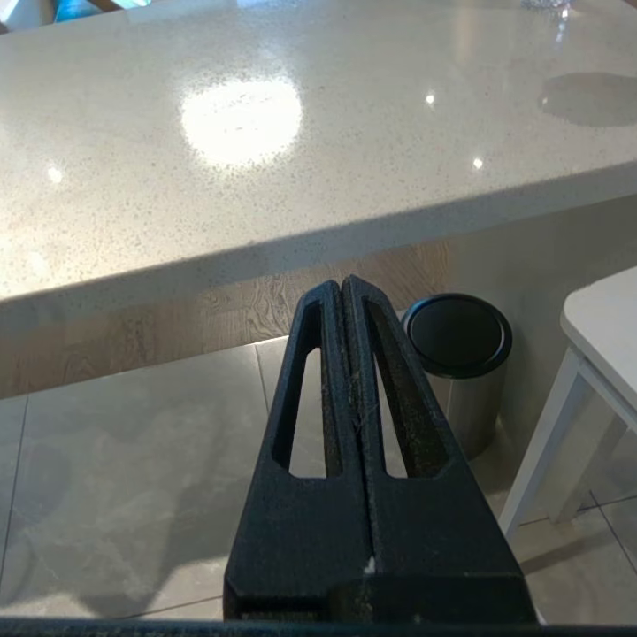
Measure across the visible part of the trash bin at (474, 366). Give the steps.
Physical size ≈ 25.3 cm
Endpoints: (440, 294), (497, 413)
Apparent size = √((497 − 440)² + (413 − 294)²) = 132 px
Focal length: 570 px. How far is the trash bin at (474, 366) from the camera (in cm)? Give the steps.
Distance = focal length × physical size / apparent size = 570 × 25.3 / 132 = 109.2 cm
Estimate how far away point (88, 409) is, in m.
1.37
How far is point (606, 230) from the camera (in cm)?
72.7
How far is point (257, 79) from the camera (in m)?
0.64
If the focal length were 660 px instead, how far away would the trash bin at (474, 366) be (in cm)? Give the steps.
Distance = focal length × physical size / apparent size = 660 × 25.3 / 132 = 126.5 cm
